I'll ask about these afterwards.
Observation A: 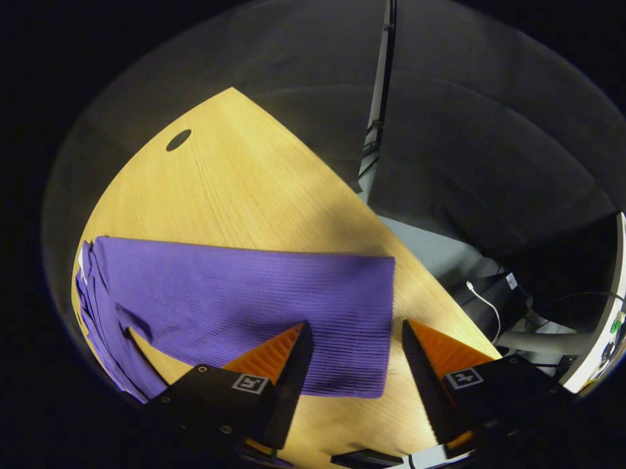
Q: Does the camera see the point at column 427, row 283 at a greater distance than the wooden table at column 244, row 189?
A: no
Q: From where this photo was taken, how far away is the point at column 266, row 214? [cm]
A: 17
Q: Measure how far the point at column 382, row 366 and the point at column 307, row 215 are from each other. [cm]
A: 14
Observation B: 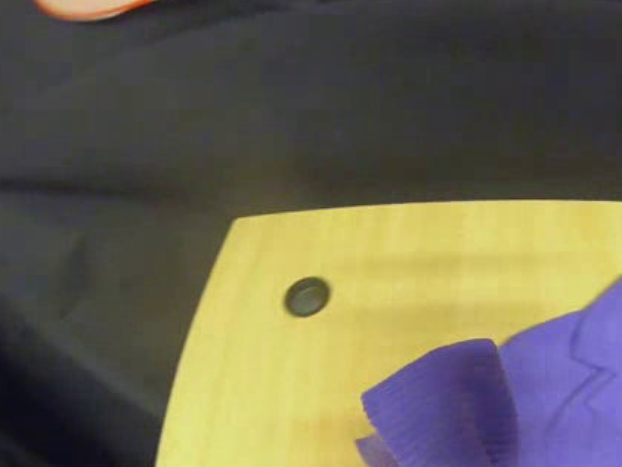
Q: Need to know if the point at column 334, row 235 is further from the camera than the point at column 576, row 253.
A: yes
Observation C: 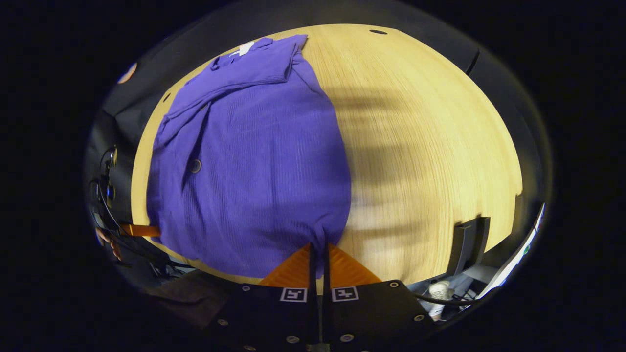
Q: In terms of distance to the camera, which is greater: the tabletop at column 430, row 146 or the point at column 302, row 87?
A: point at column 302, row 87
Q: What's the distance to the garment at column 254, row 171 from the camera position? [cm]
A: 15
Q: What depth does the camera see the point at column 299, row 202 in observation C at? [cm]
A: 14
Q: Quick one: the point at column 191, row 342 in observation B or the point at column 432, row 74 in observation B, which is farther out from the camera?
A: point at column 191, row 342 in observation B
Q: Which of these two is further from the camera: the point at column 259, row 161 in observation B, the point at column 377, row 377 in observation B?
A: point at column 259, row 161 in observation B
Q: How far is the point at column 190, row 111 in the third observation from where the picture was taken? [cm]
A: 18
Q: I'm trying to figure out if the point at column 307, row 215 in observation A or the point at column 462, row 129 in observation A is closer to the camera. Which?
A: point at column 307, row 215 in observation A
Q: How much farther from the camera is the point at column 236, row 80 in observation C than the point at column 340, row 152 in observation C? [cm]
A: 4
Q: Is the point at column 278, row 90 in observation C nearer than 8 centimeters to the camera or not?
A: no
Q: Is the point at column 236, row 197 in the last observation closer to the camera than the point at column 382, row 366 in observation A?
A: no
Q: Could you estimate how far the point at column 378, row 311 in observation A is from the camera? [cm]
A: 13
